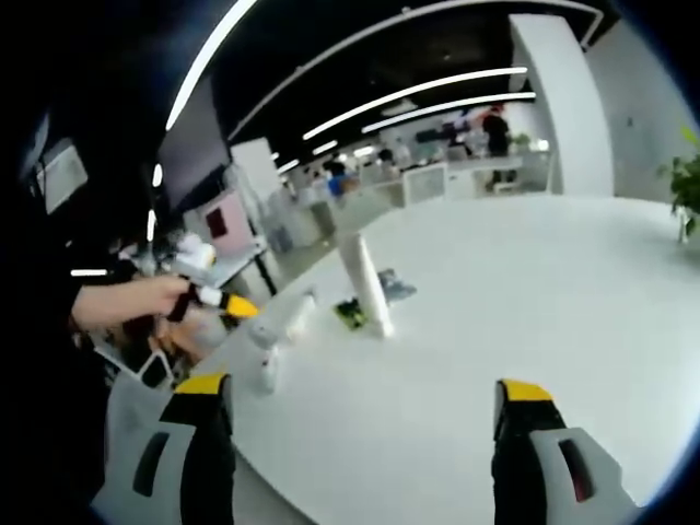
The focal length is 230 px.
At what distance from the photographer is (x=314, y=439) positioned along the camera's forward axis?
0.783 feet

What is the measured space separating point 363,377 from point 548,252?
48.6 cm

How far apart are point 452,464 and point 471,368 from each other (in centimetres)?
13.4

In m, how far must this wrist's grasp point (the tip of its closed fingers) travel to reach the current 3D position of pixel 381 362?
0.22

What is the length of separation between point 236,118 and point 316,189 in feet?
7.05

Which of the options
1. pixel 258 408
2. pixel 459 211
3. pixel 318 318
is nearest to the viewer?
pixel 258 408

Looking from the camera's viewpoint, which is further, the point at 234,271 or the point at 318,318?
the point at 234,271

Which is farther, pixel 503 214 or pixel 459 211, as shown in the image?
pixel 459 211

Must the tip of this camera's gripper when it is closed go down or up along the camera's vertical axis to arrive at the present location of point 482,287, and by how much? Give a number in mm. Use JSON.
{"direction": "up", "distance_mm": 30}

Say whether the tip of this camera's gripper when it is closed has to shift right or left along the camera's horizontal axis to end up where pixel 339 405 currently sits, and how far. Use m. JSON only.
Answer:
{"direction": "left", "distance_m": 0.045}

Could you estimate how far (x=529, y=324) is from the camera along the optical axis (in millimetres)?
284

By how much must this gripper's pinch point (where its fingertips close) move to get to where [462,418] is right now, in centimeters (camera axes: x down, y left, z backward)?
(10.9, -10.0, -8.2)

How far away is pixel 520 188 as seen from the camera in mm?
1745

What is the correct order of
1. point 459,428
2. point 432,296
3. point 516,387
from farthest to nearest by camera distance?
point 432,296 > point 459,428 > point 516,387

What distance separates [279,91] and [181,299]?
12.364ft

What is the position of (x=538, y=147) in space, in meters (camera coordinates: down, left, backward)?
(-2.477, -3.403, -3.066)

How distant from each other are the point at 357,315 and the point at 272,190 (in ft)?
14.84

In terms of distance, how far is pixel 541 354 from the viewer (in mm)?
229

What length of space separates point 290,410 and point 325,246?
11.359 ft

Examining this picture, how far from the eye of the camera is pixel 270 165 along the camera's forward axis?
416.5 cm

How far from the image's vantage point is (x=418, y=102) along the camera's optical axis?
360.5 cm

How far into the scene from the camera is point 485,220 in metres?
0.70

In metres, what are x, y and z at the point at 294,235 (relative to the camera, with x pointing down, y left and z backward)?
(-0.681, 1.241, -3.984)

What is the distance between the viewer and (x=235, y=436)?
254 millimetres

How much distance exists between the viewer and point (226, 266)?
728 mm

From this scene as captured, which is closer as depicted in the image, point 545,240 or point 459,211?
point 545,240

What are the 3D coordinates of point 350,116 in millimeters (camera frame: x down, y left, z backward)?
(-3325, 291, -4089)
